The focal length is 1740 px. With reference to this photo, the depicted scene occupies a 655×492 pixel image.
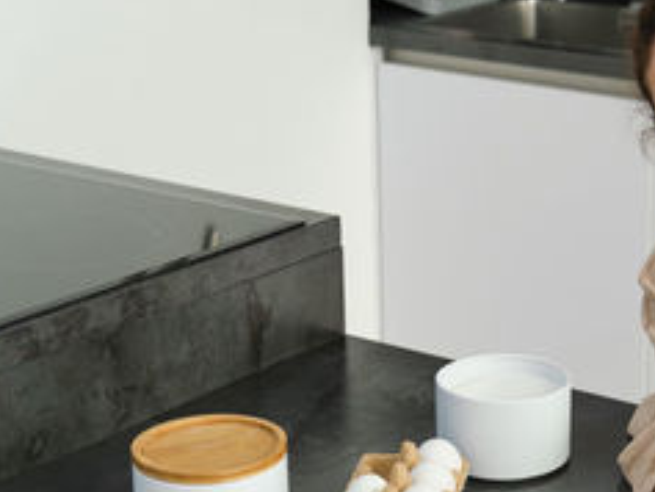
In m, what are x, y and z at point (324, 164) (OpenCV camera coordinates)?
(0.00, -0.14, 2.96)

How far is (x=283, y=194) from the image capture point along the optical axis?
286 centimetres

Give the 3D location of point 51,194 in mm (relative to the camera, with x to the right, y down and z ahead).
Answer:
(-275, -52, 1818)

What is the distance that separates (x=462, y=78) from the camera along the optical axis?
2.94m

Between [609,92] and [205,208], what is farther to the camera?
[609,92]

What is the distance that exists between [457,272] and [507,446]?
169 centimetres

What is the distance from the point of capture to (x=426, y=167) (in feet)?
9.93

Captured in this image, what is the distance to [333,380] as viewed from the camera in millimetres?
1630

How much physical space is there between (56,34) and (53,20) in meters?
0.02

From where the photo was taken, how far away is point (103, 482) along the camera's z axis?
1444 millimetres

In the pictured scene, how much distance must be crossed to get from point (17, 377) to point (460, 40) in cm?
160

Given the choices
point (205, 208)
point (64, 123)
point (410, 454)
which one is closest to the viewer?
point (410, 454)

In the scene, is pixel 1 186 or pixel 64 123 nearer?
pixel 1 186

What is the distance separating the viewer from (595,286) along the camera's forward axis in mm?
2882

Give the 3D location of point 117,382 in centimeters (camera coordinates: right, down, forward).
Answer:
(-18, 12, 154)

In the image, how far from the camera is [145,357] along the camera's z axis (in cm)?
156

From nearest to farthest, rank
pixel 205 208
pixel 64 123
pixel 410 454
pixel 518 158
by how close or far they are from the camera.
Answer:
pixel 410 454 → pixel 205 208 → pixel 64 123 → pixel 518 158

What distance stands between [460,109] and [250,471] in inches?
69.9

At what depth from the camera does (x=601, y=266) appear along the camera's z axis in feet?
9.39

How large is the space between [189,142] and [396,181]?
1.79 ft

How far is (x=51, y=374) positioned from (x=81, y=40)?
1.03 m

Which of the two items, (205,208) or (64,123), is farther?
(64,123)

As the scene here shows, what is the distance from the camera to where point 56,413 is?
1489mm
